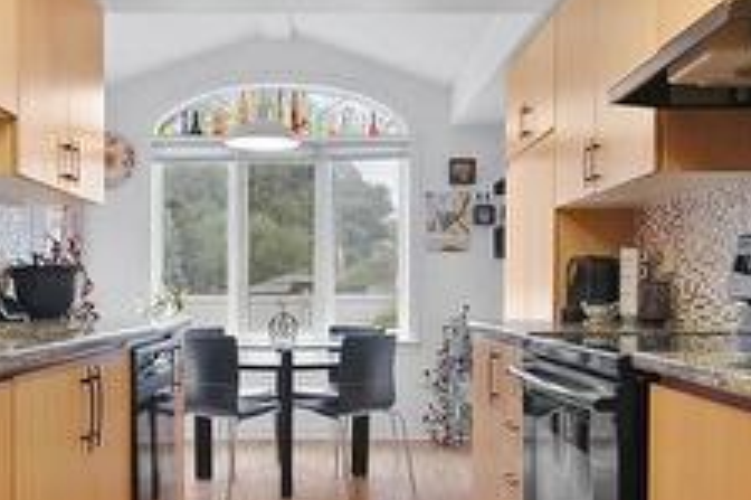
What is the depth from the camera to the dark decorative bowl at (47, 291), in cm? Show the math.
Opposite edges: (9, 277), (78, 277)
Physical span parallel to the image plane ≈ 25.0 cm
Span in pixels = 78 - 9 = 69 px
Focal length ≈ 830 px
Depth = focal length · physical span / span in pixels = 830 · 25.0 / 69 = 300.7 cm
